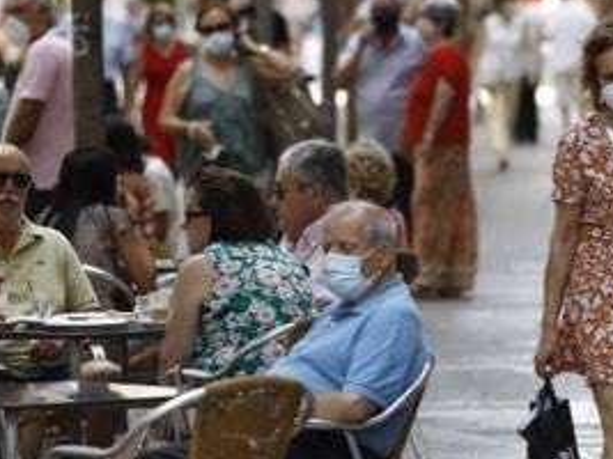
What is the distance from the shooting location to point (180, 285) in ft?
35.2

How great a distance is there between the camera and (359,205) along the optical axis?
10.1 meters

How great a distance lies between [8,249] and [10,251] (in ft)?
0.04

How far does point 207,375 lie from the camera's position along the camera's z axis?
33.9 feet

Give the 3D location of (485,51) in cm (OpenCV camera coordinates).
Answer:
(183, -182, 3832)

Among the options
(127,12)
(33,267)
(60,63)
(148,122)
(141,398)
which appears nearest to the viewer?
(141,398)

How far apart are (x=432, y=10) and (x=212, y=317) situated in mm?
11095

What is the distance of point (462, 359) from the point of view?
18.1m

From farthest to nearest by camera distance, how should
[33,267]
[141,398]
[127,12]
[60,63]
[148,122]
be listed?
1. [127,12]
2. [148,122]
3. [60,63]
4. [33,267]
5. [141,398]

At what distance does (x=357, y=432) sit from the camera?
9600 mm

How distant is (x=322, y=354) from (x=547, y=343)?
0.87 m

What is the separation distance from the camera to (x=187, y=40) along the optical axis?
25955 millimetres

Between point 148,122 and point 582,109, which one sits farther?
point 148,122

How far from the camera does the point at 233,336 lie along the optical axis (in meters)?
10.8

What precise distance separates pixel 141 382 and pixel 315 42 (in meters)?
36.9

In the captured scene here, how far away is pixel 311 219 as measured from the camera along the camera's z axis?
39.5ft

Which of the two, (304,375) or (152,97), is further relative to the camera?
(152,97)

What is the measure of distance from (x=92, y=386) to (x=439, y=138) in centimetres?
1169

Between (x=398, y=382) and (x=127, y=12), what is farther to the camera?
(x=127, y=12)

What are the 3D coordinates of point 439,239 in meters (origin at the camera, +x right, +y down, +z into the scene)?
(0.76, 0.06, 21.39)

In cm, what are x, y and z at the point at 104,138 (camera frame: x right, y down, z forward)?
(-83, -37, 1545)

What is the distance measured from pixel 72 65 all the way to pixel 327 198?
173 inches

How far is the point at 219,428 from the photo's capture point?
8.75 m
